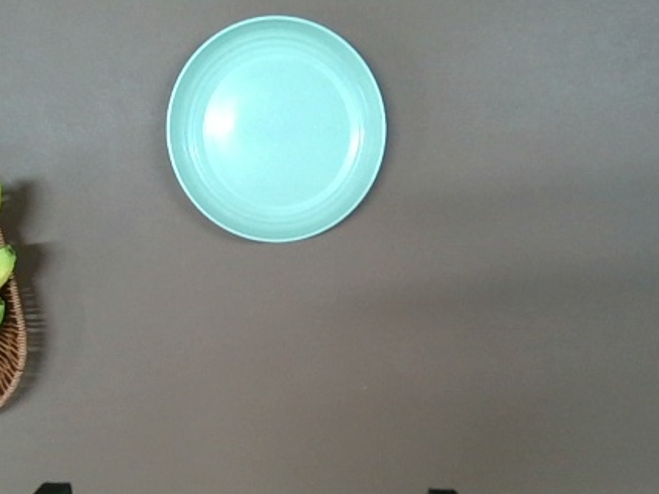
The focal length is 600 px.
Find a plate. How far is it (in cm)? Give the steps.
Position in the image: (277, 115)
Edge pixels: (276, 16), (276, 240)
Span in the image = 240 - 16 = 224 px
Physical span: about 19.8 cm
Depth = focal length * physical span / span in the image = 600 * 19.8 / 224 = 53.0 cm
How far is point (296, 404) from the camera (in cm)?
63.1
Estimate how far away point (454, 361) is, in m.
0.624
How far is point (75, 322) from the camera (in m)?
0.604
